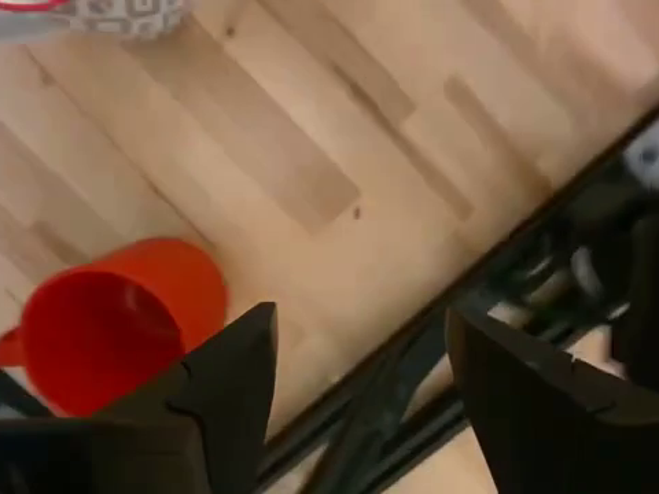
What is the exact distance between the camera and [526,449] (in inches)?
2.84

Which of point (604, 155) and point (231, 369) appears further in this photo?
point (604, 155)

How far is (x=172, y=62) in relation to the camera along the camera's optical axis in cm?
26.9

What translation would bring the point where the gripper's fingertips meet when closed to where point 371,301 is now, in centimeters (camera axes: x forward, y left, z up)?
(18.8, -1.6, -1.7)

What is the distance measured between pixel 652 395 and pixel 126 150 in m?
0.29

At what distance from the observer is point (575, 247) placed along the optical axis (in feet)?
0.77

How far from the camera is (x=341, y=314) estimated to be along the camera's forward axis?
0.30 meters

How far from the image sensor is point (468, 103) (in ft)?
0.87

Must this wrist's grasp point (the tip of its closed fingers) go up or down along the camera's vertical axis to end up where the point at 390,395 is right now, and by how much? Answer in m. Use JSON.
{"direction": "down", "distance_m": 0.076}

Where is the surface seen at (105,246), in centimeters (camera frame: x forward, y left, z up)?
(29.9, 15.0, 0.1)

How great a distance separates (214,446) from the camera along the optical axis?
0.210 ft

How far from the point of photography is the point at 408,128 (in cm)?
27.1

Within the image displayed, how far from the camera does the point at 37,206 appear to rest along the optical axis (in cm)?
29.5

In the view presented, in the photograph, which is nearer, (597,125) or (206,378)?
(206,378)

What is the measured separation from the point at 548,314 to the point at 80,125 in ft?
1.05

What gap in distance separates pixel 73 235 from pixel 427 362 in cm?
24.9

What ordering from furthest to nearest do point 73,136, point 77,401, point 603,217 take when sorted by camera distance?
point 73,136 → point 77,401 → point 603,217

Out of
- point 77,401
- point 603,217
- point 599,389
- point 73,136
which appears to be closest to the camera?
point 599,389

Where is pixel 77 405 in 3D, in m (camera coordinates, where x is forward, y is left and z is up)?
(0.238, 0.135, -0.085)

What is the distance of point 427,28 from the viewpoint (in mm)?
258

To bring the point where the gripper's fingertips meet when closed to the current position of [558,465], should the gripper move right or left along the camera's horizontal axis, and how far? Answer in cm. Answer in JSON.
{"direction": "right", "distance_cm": 2.2}

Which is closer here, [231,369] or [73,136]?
[231,369]

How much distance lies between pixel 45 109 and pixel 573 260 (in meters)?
0.33

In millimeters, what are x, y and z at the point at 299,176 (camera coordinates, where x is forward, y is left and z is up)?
(281, 19, 44)

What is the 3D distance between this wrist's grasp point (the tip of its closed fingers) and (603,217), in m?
0.16

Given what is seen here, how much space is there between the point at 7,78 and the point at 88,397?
0.20 meters

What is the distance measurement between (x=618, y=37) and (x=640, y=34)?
0.01 m
